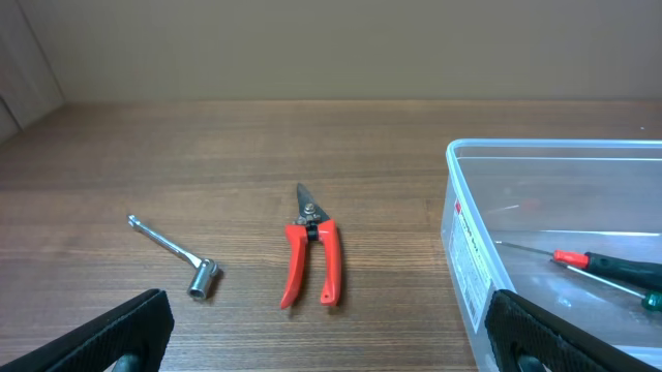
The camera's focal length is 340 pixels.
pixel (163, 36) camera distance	22.5in
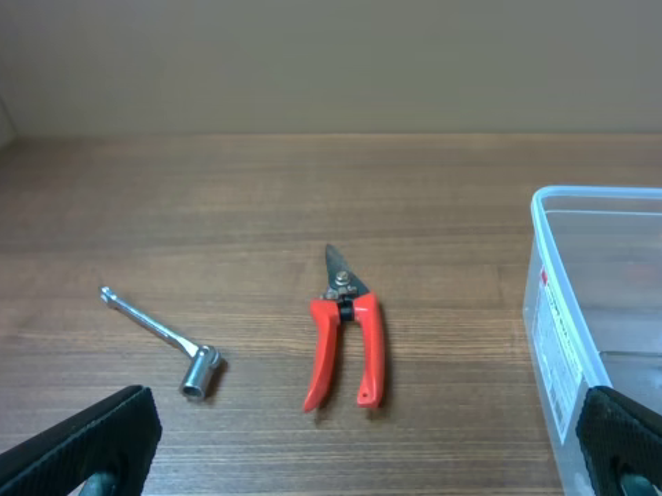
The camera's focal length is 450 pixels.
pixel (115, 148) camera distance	25.0in
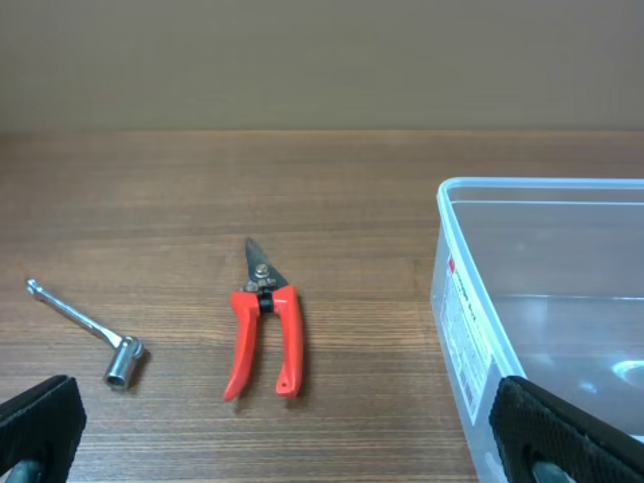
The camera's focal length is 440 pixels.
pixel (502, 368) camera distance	6.8in
